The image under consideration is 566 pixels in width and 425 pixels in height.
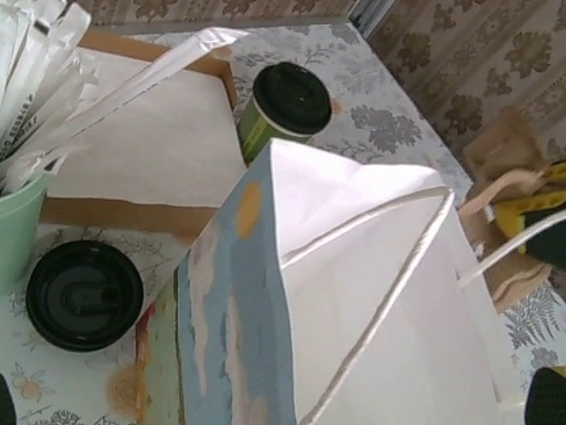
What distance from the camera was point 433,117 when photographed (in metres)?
0.929

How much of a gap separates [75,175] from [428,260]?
300mm

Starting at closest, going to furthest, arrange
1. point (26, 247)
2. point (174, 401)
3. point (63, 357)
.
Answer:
point (174, 401)
point (26, 247)
point (63, 357)

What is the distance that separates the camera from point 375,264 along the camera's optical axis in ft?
1.176

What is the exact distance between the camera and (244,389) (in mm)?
236

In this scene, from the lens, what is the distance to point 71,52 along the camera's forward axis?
1.030ft

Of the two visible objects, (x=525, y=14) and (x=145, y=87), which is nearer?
(x=145, y=87)

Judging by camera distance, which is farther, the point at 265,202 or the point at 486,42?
the point at 486,42

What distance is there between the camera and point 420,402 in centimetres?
31.2

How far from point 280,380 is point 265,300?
3.7 cm

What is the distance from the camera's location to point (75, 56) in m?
0.314

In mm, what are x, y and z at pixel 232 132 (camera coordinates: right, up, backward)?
(-55, 88, -578)

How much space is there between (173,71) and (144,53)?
35.4 cm

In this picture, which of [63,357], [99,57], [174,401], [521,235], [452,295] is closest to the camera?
[452,295]

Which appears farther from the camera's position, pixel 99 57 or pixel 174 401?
pixel 99 57

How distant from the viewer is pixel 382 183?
1.000ft

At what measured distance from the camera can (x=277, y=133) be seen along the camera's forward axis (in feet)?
1.769

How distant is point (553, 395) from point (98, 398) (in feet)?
1.300

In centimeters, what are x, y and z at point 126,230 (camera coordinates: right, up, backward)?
(-15.1, -1.7, -50.4)

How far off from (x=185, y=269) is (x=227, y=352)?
10.2cm

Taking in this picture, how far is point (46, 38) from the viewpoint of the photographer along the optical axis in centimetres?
30.0

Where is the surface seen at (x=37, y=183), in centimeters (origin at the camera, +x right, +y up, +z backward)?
(-15.2, 1.8, -31.9)

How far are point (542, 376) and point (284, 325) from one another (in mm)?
128
